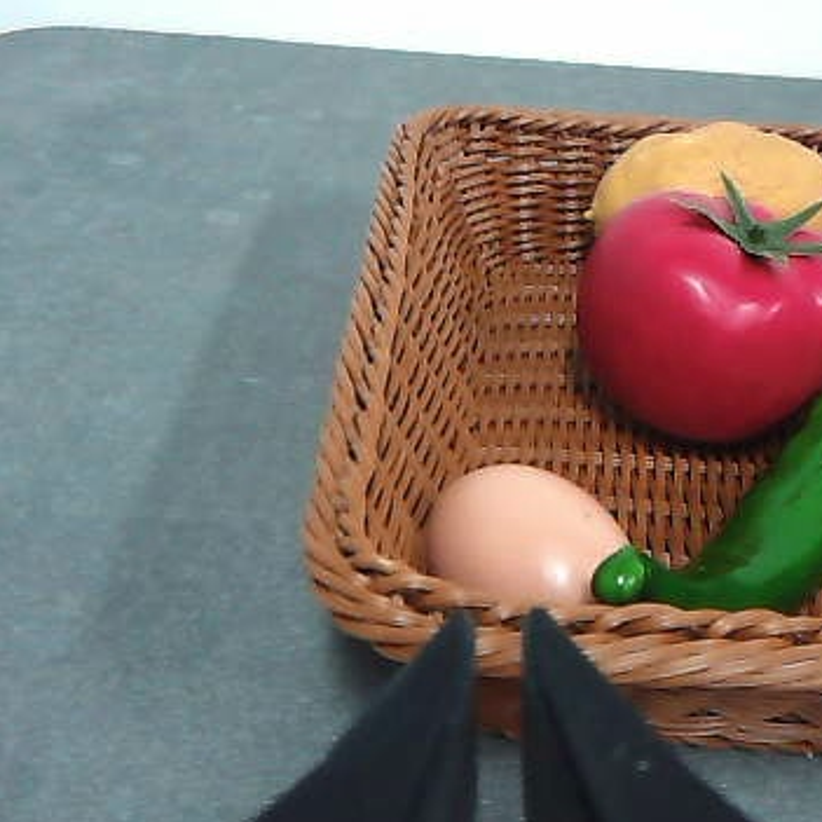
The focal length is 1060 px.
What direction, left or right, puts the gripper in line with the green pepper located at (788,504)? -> Right.
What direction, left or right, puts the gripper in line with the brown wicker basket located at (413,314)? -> Left.
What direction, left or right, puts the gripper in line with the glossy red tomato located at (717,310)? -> Right.
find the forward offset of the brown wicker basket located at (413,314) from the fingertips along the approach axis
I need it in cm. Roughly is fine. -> I'd say 19 cm.
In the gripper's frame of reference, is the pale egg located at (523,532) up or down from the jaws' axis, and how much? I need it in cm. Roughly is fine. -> It's 4 cm down in the gripper's frame.
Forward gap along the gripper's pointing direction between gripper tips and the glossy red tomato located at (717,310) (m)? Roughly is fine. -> Roughly 0.19 m ahead of the tips.
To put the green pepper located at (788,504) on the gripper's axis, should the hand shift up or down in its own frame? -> Shift down.
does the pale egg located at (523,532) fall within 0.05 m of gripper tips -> no
